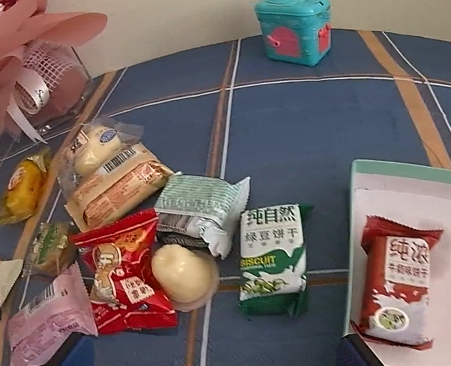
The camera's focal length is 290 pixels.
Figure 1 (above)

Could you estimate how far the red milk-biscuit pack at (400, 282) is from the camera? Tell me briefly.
141 mm.
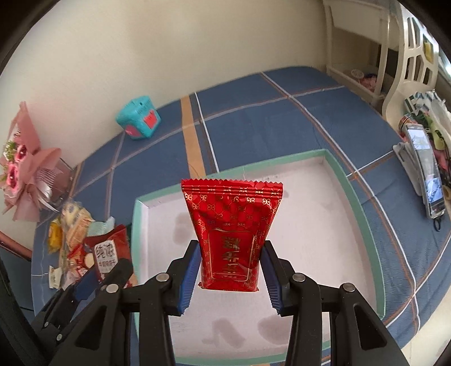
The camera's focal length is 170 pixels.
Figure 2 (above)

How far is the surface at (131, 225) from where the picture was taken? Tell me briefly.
254 mm or so.
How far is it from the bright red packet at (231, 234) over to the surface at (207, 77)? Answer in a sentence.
It comes to 463 mm.
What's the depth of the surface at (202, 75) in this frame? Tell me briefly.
415 mm, roughly.
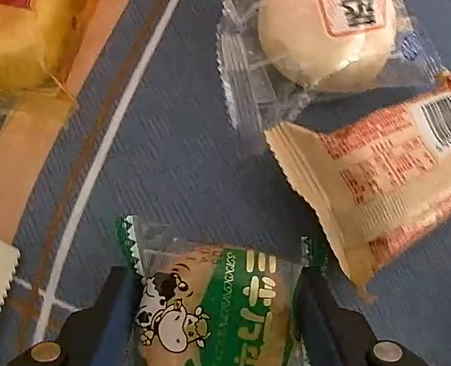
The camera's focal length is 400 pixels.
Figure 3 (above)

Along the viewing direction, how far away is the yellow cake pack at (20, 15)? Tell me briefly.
Maybe 118 mm.
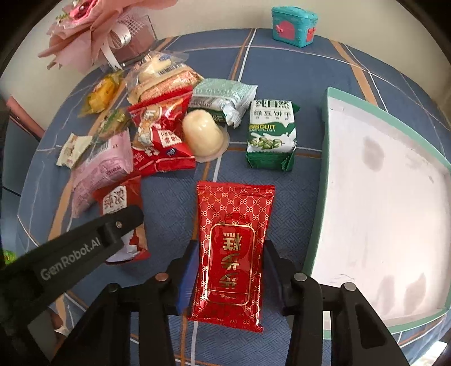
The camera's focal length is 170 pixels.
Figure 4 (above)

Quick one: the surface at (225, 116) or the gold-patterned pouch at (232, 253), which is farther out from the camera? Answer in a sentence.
The surface at (225, 116) is the more distant one.
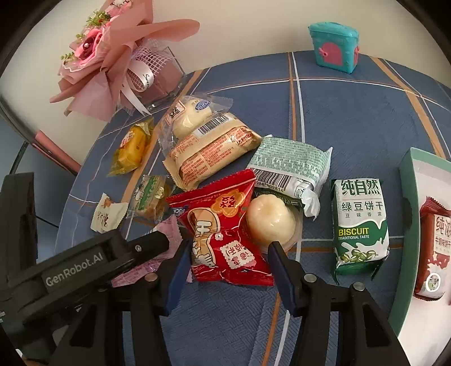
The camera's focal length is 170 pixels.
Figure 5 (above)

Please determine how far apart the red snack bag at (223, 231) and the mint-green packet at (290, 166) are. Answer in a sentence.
They're about 70 mm apart.
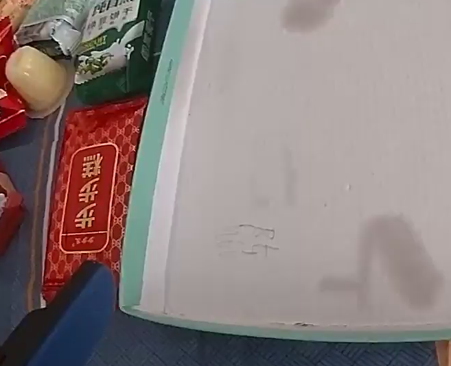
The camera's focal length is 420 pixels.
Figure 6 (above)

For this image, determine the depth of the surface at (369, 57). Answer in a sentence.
It's 200 mm away.
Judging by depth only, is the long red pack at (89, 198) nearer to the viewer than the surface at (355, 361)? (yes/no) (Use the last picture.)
No.
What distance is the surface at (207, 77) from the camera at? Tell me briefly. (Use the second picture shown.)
Around 424 mm.
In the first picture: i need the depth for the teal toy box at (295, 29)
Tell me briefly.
Depth: 310 mm.
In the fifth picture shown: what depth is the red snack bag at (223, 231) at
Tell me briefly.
About 107 mm.
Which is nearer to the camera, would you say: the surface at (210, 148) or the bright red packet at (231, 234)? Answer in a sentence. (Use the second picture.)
I'd say the bright red packet at (231, 234).
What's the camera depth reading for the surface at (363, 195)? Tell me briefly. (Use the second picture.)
Looks like 190 mm.
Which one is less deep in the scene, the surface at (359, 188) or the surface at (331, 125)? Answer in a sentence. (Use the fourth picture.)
Pretty sure it's the surface at (359, 188).
